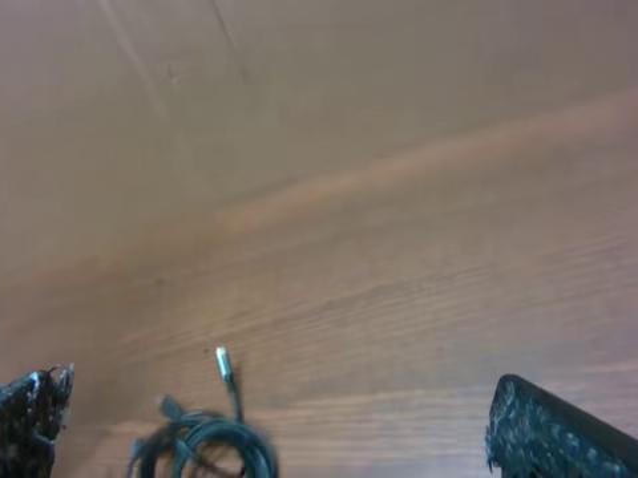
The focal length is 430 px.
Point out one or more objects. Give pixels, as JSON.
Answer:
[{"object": "blurred cables", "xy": [210, 444]}]

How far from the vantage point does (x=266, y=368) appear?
1.361 ft

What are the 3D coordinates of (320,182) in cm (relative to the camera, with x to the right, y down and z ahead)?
(0.2, -8.4, 64.4)

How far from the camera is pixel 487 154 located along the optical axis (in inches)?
21.76

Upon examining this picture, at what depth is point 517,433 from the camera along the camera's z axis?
0.090m

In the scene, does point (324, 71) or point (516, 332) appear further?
point (324, 71)

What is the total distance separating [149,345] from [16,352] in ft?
0.840

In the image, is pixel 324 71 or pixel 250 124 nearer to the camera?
pixel 324 71

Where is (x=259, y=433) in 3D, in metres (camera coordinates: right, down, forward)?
(-0.050, 0.164, 0.361)

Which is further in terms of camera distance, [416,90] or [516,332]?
[416,90]

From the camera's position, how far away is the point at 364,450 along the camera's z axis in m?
0.326

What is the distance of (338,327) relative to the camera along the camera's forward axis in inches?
16.72

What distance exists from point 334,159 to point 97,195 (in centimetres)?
40.7

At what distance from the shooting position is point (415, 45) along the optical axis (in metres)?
0.544

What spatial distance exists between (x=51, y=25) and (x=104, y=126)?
0.480 feet

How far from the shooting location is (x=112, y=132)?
63.2 centimetres

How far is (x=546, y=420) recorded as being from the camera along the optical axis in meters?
0.081

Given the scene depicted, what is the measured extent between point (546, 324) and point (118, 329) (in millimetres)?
481
